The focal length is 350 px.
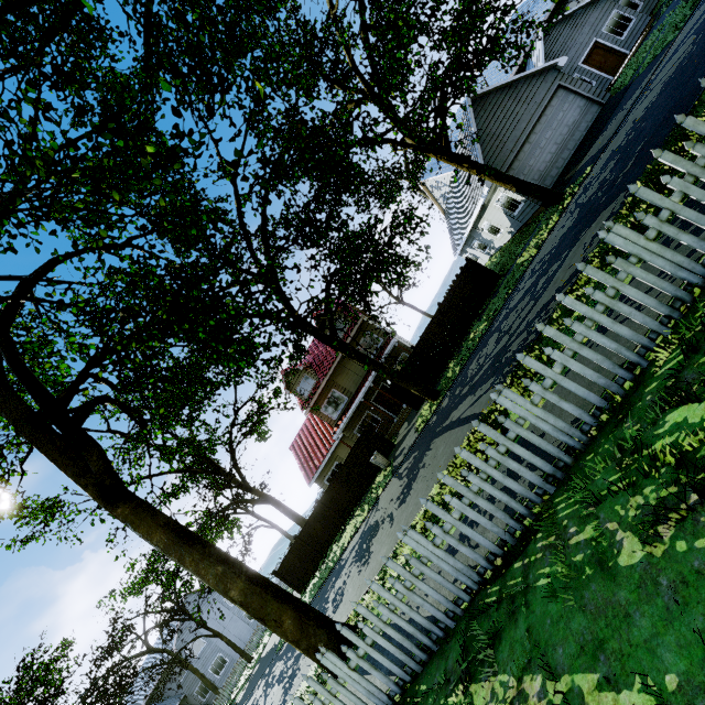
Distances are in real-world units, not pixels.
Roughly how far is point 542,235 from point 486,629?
15450mm

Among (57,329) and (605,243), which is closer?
(605,243)

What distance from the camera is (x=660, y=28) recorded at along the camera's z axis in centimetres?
1678

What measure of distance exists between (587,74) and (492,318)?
62.6 ft

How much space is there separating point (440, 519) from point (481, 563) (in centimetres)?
288

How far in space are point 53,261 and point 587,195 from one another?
1895 centimetres

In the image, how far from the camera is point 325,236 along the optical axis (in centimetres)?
1905

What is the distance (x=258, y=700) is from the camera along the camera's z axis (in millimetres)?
15000

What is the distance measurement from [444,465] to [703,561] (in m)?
7.31

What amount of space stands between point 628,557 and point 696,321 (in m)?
2.30

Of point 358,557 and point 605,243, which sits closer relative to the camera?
point 605,243

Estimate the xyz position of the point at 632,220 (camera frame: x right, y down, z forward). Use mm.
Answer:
(5027, -2360, 6320)

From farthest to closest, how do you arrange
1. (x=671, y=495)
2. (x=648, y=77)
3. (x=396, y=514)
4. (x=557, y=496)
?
(x=648, y=77), (x=396, y=514), (x=557, y=496), (x=671, y=495)

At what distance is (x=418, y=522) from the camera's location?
26.8 ft

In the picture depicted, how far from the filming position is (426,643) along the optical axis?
423cm

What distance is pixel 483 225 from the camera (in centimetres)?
2492

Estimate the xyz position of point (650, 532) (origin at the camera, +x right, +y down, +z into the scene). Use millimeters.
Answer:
(1989, 1202, 2354)

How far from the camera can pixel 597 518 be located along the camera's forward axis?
2.99m

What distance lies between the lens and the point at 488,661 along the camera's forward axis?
10.6 ft

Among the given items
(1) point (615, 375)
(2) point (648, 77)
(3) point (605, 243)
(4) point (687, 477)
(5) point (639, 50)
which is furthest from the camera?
(5) point (639, 50)

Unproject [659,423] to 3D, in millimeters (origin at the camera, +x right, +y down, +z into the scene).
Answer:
(2580, 598, 2965)

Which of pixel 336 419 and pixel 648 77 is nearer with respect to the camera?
pixel 648 77

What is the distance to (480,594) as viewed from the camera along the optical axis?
4020 mm
